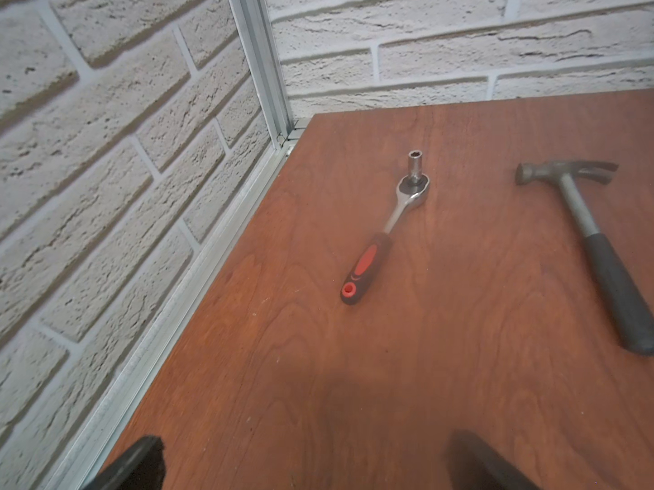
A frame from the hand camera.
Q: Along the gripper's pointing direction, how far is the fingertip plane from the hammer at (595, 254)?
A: 5 inches
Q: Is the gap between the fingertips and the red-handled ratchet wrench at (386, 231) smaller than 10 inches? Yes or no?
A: yes
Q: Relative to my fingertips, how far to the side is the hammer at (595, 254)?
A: right 8 inches
